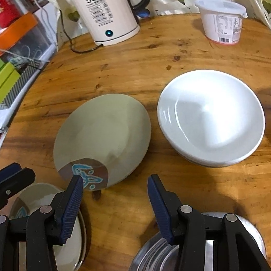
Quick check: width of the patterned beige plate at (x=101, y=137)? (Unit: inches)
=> Approx. 5.8 inches
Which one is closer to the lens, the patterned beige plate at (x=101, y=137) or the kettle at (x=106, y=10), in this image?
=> The patterned beige plate
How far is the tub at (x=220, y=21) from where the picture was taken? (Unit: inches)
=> Approx. 7.6 inches
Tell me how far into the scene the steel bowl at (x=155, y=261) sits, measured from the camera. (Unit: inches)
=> Approx. 4.4 inches
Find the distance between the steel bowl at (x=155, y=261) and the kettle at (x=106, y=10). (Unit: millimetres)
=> Approx. 465 millimetres
